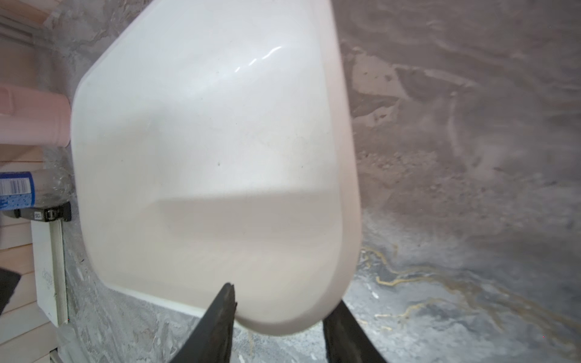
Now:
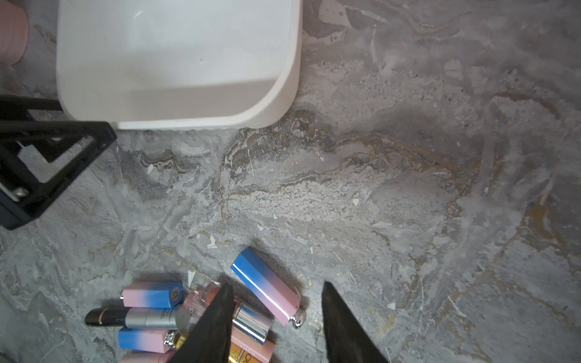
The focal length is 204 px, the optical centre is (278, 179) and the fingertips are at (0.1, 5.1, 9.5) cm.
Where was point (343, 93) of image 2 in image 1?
[403, 202]
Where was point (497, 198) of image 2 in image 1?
out of view
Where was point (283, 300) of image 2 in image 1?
out of view
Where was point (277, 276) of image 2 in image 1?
out of view
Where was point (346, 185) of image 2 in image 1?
[420, 344]
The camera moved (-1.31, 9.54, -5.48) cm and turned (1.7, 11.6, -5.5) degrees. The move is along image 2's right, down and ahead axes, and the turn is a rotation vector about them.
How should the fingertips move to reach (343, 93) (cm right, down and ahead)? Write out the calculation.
Same point in image 1: (403, 202)
Lens distortion: small
Without the rotation = (403, 202) rotated by (-1.7, -11.6, 5.5) degrees = (350, 215)
Disparity in y = 215 − 93 = 122 px
Pixels from centre = 215 − 179 = 36 px
Depth = (focal length × move down − pixels from centre × move ahead) ÷ disparity = (204 × 9.54 − 36 × (-5.48)) ÷ 122 = (1946.16 − (-197.28)) ÷ 122 = 2143.44 ÷ 122 = 17.6 cm
Right of the camera ≈ 5.6 cm
Down from the camera ≈ -6.9 cm
Offset = (right, down, depth) − fingertips = (5.6, -6.9, 17.6) − (0.1, 5.1, 9.5) = (5.5, -12.0, 8.1) cm
Would the fingertips close on that exact spot? no
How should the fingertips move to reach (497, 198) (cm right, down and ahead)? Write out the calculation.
Same point in image 1: out of view, so can't triangulate
Depth by eye ≈ 15.3 cm
Right of the camera = (x − centre x) × depth ÷ focal length = (497 − 278) × 15.3 ÷ 204 = 16.4 cm
Down from the camera = (y − centre y) × depth ÷ focal length = (198 − 179) × 15.3 ÷ 204 = 1.4 cm
Offset = (right, down, depth) − fingertips = (16.4, 1.4, 15.3) − (0.1, 5.1, 9.5) = (16.3, -3.7, 5.8) cm
Would the fingertips close on that exact spot? no
